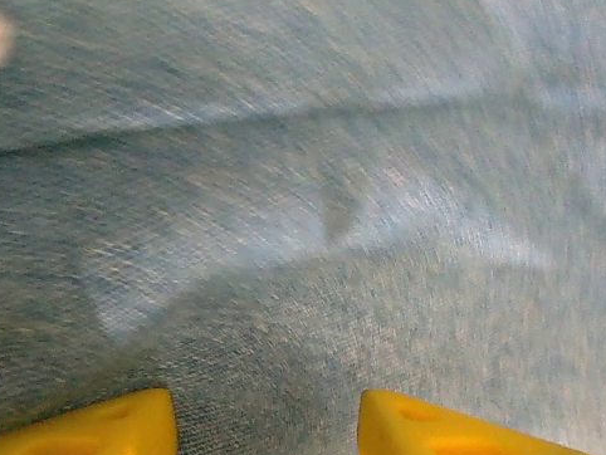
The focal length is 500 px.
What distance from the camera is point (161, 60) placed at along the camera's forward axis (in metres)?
0.085

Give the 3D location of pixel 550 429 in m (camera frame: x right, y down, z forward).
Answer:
(0.071, 0.058, 0.148)

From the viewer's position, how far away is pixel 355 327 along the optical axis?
4.13 inches

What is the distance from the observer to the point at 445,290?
0.402 feet

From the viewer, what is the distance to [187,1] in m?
0.087

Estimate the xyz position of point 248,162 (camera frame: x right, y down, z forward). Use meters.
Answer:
(-0.011, -0.012, 0.094)

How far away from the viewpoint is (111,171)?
0.259ft

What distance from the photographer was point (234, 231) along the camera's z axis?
8.9 centimetres

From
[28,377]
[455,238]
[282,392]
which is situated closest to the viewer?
[28,377]

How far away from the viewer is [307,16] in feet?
0.328

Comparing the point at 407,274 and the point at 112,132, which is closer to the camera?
the point at 112,132

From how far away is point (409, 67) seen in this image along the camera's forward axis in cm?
11.5

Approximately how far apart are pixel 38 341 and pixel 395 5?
3.85 inches

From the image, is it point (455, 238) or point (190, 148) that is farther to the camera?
point (455, 238)

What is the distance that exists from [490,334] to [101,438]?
101 millimetres

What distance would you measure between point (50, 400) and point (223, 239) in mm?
38

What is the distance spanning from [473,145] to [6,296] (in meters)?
0.108

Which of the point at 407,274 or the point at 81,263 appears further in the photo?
the point at 407,274

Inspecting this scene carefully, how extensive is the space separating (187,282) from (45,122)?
0.035 metres

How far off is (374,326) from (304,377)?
0.020 metres

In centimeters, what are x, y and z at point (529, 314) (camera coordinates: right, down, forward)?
(6.2, 2.4, 14.1)

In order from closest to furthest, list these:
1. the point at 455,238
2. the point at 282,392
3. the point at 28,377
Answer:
the point at 28,377 → the point at 282,392 → the point at 455,238

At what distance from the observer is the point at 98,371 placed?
75mm
